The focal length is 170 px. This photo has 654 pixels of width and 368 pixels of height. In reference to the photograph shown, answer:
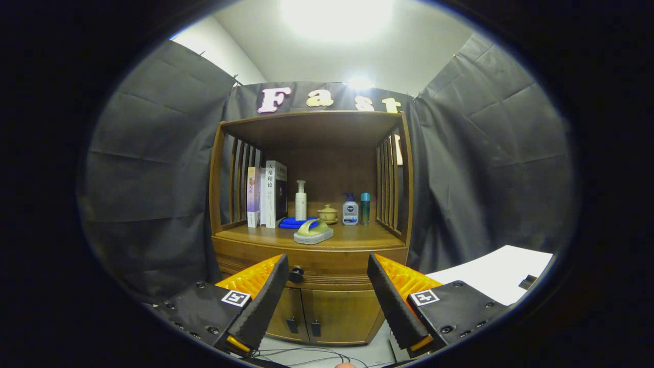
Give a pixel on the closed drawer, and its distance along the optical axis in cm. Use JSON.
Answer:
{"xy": [327, 265], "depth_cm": 36.9}

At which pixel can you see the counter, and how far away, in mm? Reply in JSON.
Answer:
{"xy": [358, 237], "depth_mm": 458}

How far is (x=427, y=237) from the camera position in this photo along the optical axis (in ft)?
3.38

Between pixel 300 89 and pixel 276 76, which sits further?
pixel 276 76

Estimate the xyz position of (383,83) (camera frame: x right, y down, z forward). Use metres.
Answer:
(0.831, -1.961, 2.032)

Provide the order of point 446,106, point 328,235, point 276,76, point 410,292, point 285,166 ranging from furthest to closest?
point 276,76 > point 446,106 > point 285,166 > point 328,235 > point 410,292

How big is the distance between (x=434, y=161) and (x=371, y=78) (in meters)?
2.05

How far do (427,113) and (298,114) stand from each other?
1.39 m

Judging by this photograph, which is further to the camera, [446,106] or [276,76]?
[276,76]

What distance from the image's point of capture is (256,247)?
379mm

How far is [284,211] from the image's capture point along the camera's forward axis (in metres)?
0.68

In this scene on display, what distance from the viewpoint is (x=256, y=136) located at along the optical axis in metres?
0.54

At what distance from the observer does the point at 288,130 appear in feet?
1.68

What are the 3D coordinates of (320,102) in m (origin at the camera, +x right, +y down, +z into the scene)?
(-0.100, -0.922, 1.328)

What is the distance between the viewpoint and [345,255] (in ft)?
1.21

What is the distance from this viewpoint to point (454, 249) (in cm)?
74.6

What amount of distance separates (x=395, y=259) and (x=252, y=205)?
0.49 meters

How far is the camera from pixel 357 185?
0.73 meters

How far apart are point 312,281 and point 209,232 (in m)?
0.90
